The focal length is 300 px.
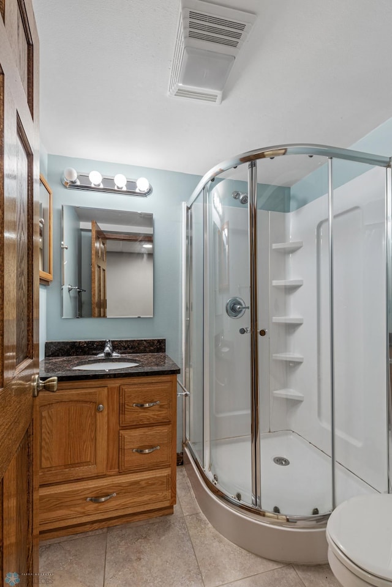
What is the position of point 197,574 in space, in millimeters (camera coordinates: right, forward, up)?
(7, 1382, -1289)

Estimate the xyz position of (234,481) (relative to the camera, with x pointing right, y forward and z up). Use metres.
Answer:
(0.22, 1.68, -1.05)

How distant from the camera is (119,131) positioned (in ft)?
6.23

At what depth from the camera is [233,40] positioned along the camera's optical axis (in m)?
1.22

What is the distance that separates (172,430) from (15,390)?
1253 mm

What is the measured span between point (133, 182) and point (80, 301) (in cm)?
99

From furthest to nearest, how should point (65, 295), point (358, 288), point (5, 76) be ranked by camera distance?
1. point (65, 295)
2. point (358, 288)
3. point (5, 76)

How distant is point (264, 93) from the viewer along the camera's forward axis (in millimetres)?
1575

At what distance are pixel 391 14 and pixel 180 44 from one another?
809 millimetres

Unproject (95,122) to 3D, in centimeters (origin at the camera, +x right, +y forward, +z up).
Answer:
(-61, 181, 103)

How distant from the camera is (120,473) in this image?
64.7 inches

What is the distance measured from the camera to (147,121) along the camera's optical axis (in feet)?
5.93

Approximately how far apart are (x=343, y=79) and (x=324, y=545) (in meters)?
2.23

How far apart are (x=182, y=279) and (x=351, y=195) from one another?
1294mm

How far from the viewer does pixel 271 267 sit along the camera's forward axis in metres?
1.75

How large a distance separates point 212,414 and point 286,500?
0.61 metres

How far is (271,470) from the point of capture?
167cm

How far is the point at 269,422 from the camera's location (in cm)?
175

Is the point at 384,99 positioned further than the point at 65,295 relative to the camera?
No

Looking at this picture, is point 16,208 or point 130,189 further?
point 130,189

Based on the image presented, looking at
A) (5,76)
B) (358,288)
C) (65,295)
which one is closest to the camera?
(5,76)

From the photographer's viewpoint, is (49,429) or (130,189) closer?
(49,429)

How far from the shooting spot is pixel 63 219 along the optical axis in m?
2.20
